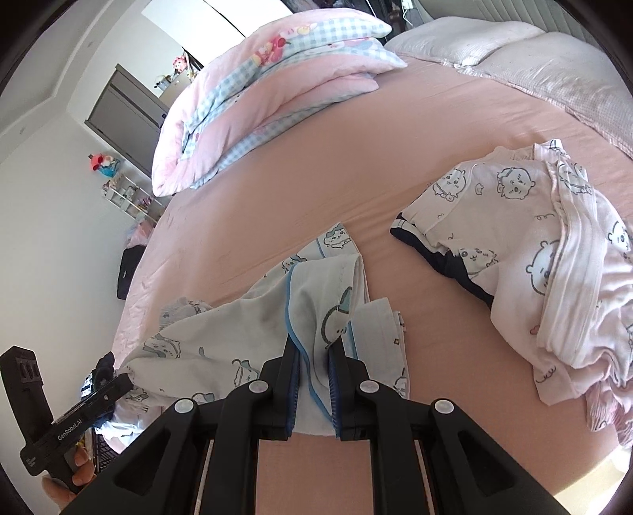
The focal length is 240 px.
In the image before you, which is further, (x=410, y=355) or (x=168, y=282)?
(x=168, y=282)

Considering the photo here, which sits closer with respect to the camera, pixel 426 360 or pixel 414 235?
pixel 426 360

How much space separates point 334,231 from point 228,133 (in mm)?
565

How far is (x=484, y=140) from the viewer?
23.0 cm

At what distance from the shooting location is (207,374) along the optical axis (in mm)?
161

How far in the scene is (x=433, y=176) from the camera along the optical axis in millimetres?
253

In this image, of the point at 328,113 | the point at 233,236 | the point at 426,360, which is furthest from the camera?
the point at 328,113

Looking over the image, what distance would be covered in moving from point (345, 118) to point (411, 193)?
343 millimetres

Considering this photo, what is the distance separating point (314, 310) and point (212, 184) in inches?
35.25

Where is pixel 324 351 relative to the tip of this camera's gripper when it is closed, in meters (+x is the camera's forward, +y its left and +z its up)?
(-0.024, -0.002, 0.002)

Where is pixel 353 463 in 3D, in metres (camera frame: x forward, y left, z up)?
(0.152, -0.029, -0.151)

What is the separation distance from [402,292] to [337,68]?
0.580 m

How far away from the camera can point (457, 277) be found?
0.542 ft

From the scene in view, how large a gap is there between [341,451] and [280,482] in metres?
0.078

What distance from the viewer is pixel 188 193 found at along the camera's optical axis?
101.4 cm

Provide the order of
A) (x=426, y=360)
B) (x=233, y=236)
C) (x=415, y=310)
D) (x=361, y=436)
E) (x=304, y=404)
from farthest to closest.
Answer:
(x=233, y=236)
(x=415, y=310)
(x=426, y=360)
(x=304, y=404)
(x=361, y=436)

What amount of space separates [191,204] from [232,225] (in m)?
0.502

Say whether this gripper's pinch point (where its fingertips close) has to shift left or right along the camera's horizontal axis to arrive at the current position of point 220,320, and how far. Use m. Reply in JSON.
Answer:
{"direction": "left", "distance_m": 0.069}

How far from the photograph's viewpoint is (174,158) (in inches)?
26.44

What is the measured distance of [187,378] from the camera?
164 millimetres

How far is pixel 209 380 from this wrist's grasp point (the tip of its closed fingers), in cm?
9.9

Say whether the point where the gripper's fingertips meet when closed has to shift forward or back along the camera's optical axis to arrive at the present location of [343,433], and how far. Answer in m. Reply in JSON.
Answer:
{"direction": "back", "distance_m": 0.064}

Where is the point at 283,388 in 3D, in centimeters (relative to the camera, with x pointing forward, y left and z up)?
(7.7, 1.1, -3.9)

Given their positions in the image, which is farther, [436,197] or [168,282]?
[168,282]

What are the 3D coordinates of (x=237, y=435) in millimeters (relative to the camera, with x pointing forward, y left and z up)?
(54, 22, -44)

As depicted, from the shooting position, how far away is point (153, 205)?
2178 mm

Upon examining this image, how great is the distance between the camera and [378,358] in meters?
0.174
